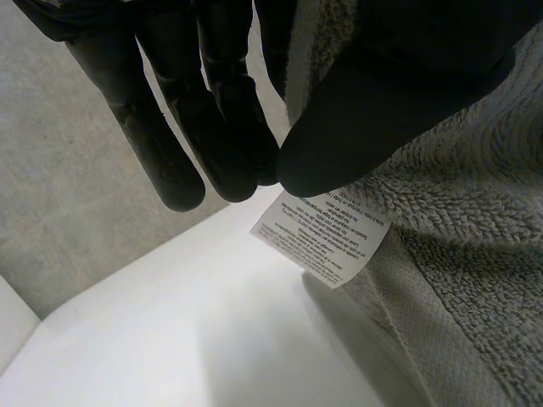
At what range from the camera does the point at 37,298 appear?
547 mm

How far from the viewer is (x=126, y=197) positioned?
0.564 m

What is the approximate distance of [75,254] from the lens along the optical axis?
555mm

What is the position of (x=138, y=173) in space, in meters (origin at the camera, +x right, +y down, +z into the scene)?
(-0.226, -0.056, 0.562)

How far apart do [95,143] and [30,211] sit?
14.8 centimetres

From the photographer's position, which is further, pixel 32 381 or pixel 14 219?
pixel 14 219

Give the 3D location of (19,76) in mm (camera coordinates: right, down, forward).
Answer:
(-376, -193, 491)

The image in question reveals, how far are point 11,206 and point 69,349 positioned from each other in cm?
27.0

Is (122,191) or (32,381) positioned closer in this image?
(32,381)

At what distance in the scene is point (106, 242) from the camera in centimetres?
56.6

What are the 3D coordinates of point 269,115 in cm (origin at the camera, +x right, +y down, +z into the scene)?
(-0.6, -16.7, 61.2)

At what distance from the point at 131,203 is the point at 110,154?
86 millimetres

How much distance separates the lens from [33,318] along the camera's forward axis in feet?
1.720

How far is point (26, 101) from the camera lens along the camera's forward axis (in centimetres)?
49.8

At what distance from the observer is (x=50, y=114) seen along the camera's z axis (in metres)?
0.510

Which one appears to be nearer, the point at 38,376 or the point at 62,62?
the point at 38,376

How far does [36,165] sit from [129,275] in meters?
0.224

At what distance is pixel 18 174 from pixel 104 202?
0.423 ft

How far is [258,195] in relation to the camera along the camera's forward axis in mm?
593

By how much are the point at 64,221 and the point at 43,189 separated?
0.059 meters

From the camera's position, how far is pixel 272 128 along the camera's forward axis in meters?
0.618
